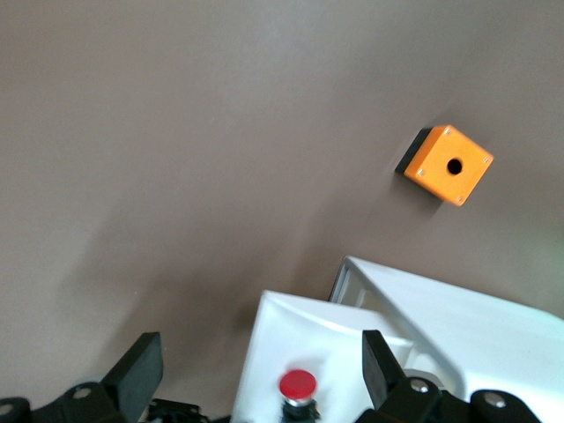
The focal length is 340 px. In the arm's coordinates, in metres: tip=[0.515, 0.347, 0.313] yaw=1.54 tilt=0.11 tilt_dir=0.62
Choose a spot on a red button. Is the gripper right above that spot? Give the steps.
Red button: at (298, 383)
Going straight down, the gripper lands at: (258, 210)
Offset right in the image ~ 0.031 m
Offset up in the image ~ -0.119 m
Image right, in the arm's axes = (cos(yaw), sin(yaw)) = (cos(1.54), sin(1.54)) = (0.031, 1.000)
Image up, in the arm's axes = (-sin(yaw), cos(yaw)) = (-1.000, 0.031)
Move = offset right * image right + offset up * image up = 0.031 * (0.031, 1.000) + (-0.119) * (-1.000, 0.031) = (0.120, 0.027) m
Goal = tip + move = (0.515, 0.347) + (0.120, 0.027) = (0.635, 0.374) m
Distance to move = sqrt(0.120**2 + 0.027**2) = 0.123 m
Lined up (within 0.02 m)? 0.123 >= 0.02, so no
